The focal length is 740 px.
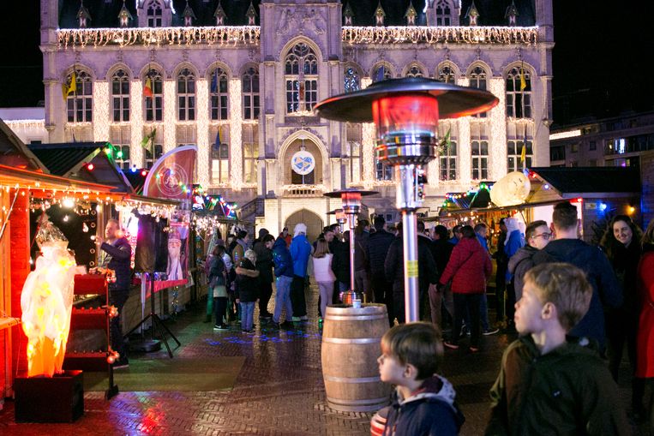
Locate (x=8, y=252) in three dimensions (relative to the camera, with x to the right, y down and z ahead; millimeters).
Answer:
(-3374, 363, 7812)

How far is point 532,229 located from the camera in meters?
7.01

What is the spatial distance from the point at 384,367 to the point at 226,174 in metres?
36.0

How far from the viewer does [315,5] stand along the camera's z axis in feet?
121

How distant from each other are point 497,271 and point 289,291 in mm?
3929

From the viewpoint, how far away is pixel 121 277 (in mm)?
9742

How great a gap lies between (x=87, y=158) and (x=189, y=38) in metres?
26.3

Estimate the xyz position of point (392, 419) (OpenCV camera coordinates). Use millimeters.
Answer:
(254, 786, 2883)

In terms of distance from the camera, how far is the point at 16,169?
691cm

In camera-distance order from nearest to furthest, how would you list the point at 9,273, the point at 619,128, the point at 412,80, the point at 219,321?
the point at 412,80
the point at 9,273
the point at 219,321
the point at 619,128

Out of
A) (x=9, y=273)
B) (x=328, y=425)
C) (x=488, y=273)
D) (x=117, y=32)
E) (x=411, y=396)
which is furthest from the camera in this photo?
(x=117, y=32)

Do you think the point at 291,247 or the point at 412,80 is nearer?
the point at 412,80

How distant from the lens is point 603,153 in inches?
2486

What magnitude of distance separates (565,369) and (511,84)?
3852 centimetres

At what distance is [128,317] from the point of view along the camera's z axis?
1195cm

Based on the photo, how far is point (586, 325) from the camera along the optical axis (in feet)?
15.8

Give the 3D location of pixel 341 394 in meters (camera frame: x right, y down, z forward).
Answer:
(0.14, 1.65, 6.89)

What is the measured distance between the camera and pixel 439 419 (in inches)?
107

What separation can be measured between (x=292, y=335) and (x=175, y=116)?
2767 cm

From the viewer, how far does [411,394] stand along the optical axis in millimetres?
2840

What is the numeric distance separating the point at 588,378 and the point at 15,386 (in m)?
5.78

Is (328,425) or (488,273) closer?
(328,425)
